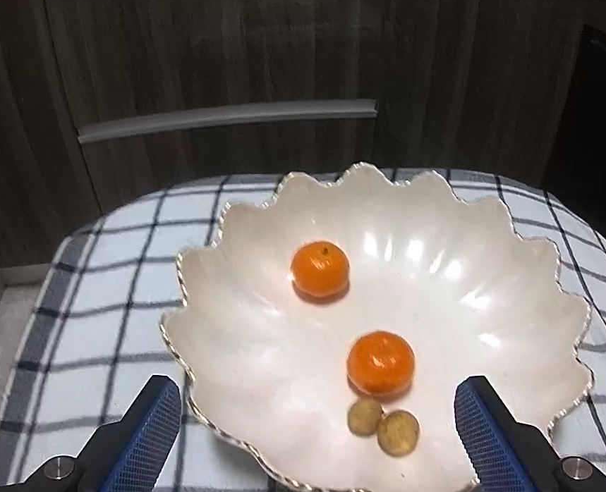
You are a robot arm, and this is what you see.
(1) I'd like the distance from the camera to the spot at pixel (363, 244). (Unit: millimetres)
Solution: ~375 millimetres.
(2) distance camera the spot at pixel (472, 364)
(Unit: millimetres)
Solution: ~291 millimetres.
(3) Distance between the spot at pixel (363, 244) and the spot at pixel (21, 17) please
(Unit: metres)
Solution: ~0.721 metres.
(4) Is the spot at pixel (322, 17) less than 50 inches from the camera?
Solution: Yes.
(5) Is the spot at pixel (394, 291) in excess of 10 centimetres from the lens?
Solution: Yes.
